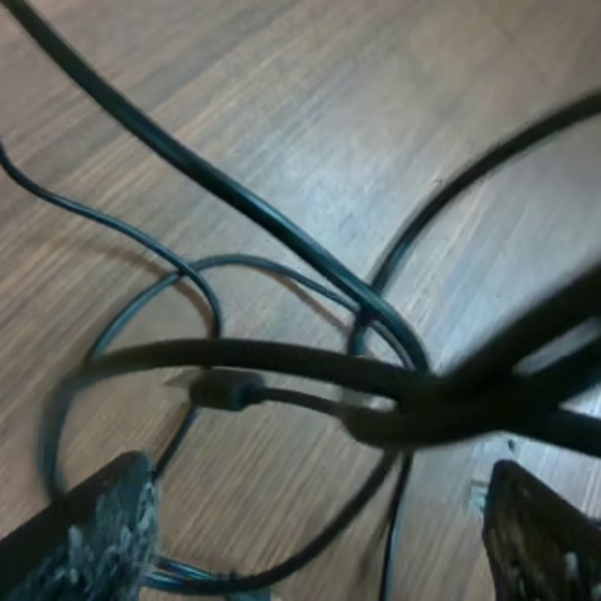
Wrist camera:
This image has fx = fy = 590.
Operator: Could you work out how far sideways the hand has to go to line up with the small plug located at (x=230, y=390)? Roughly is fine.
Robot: Left by 4 centimeters.
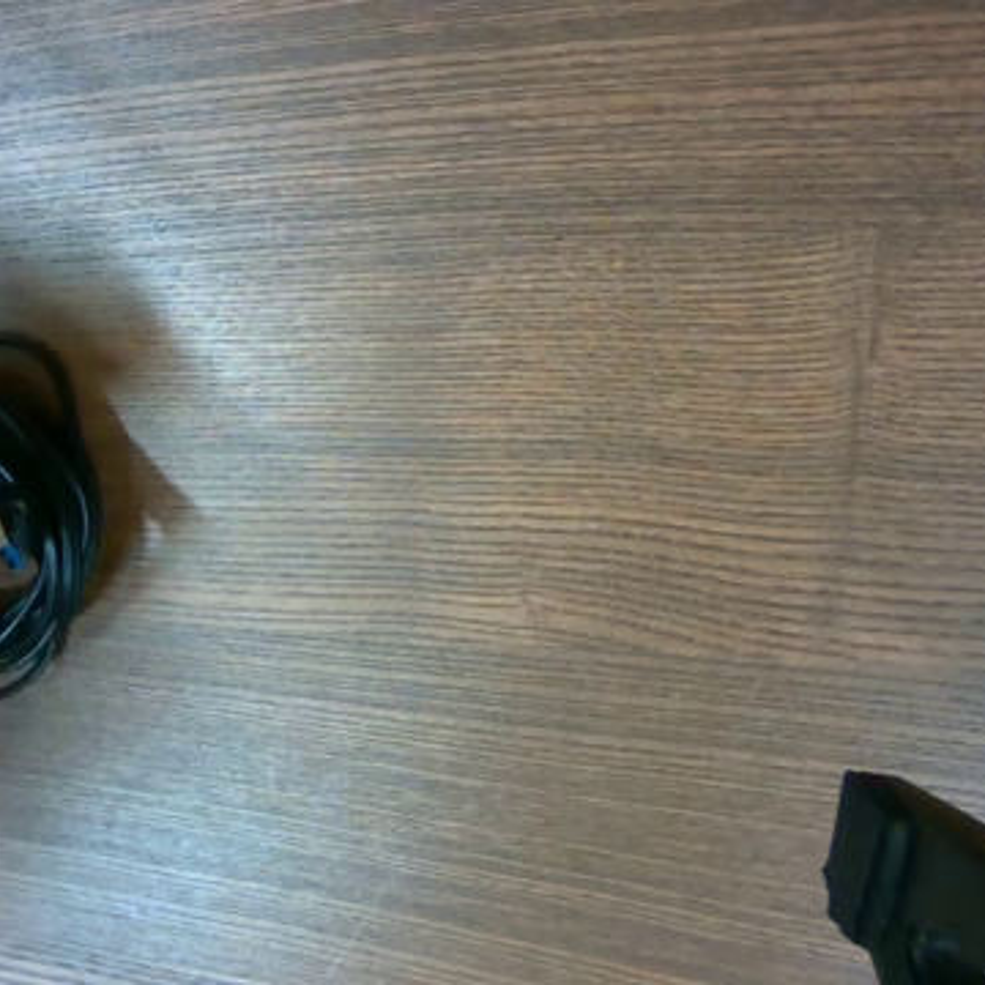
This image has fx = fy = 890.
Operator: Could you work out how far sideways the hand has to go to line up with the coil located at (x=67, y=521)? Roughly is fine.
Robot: Left by 10 centimeters.
